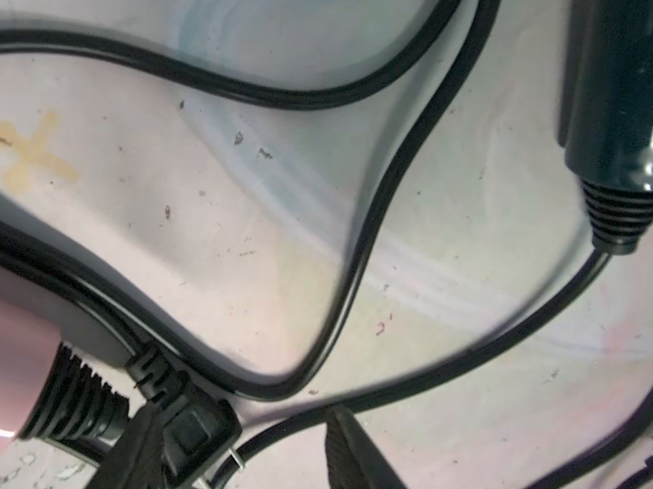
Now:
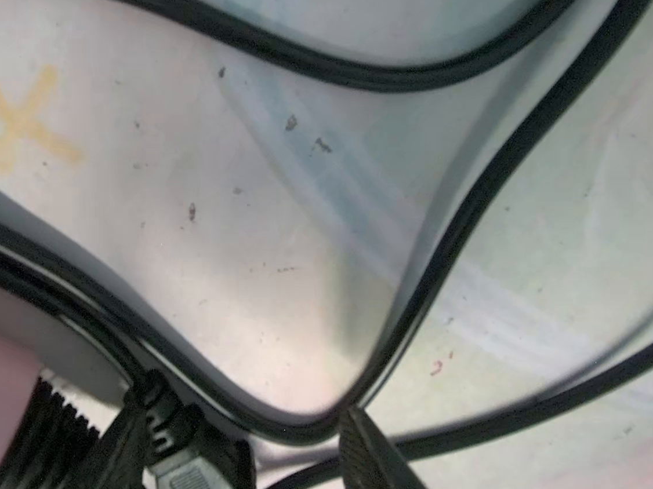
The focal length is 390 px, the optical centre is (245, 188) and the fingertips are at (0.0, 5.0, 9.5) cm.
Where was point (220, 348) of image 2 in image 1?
[199, 322]
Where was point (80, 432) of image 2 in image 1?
[96, 387]
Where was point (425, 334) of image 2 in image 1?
[364, 300]
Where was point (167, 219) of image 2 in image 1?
[148, 220]
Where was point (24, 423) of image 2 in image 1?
[50, 379]
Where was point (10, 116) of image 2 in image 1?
[24, 149]
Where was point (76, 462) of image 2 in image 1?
[95, 411]
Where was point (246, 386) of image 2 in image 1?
[224, 352]
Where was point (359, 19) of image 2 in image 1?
[282, 58]
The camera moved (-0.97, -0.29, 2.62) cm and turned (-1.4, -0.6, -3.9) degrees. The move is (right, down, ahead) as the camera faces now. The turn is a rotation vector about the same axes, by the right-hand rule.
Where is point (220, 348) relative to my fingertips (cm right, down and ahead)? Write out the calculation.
In image 1: (199, 322)
Lens distortion: small
With the camera's turn undone = (199, 322) rotated by (1.4, 0.6, 3.9) degrees = (195, 308)
Disparity in y = 308 - 348 = -40 px
Pixels from centre = 308 - 188 = 120 px
Depth = (focal length × move down - pixels from centre × move ahead) / disparity = (390 × (-0.29) - 120 × 2.62) / (-40) = (-113.1 - 314.4) / (-40) = -427.5 / (-40) = 10.7 cm
Right of the camera ≈ -0.7 cm
Down from the camera ≈ 4.1 cm
From the fingertips = (right, down, depth) - fingertips = (-0.7, 4.1, 10.7) - (0.0, 5.0, 9.5) = (-0.7, -0.9, 1.2) cm
Between the fingers? maybe
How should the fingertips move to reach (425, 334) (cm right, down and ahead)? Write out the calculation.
In image 1: (364, 300)
Lens distortion: small
With the camera's turn undone = (364, 300) rotated by (1.4, 0.6, 3.9) degrees = (360, 298)
Disparity in x = 360 - 425 = -65 px
Pixels from centre = 360 - 245 = 115 px
Depth = (focal length × move right - pixels from centre × move ahead) / disparity = (390 × (-0.97) - 115 × 2.62) / (-65) = (-378.3 - 301.3) / (-65) = -679.6 / (-65) = 10.5 cm
Right of the camera ≈ 4.8 cm
Down from the camera ≈ 3.6 cm
From the fingertips = (right, down, depth) - fingertips = (4.8, 3.6, 10.5) - (0.0, 5.0, 9.5) = (4.8, -1.4, 1.0) cm
Between the fingers? maybe
